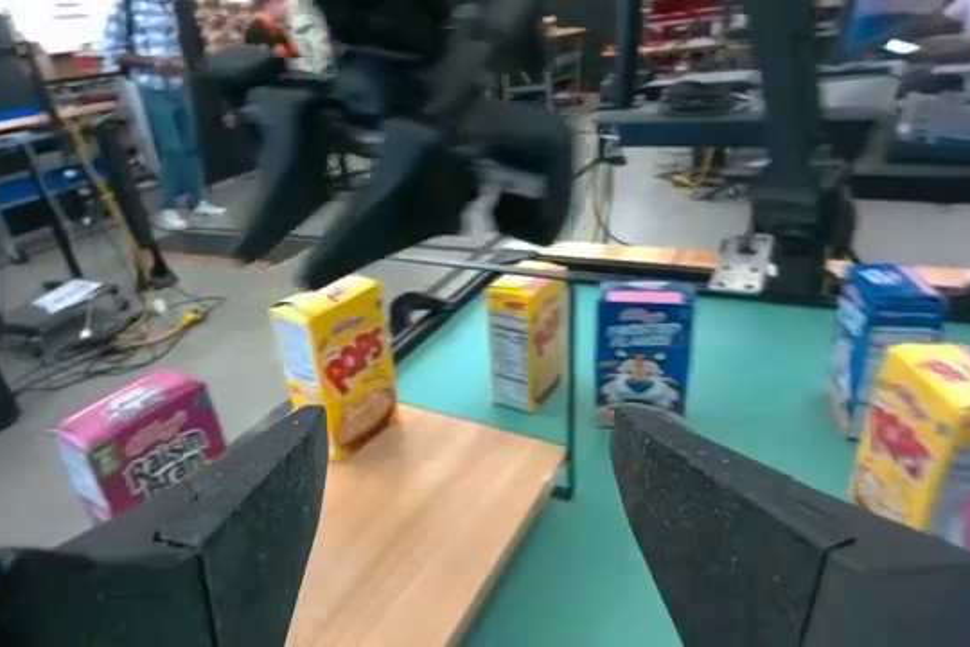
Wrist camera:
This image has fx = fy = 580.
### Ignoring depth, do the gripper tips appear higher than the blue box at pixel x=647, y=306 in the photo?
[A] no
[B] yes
A

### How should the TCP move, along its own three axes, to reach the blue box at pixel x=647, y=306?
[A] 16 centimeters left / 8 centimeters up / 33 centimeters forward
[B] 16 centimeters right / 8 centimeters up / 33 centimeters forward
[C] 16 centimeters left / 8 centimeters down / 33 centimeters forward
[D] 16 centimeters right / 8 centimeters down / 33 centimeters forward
D

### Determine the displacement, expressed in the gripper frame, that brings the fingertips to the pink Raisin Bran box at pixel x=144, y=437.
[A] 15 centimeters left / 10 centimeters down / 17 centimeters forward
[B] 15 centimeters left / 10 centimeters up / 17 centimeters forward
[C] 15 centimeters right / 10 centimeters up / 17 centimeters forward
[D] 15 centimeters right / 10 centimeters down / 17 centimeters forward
A

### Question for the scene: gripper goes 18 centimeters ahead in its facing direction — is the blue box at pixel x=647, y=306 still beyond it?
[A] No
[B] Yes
B

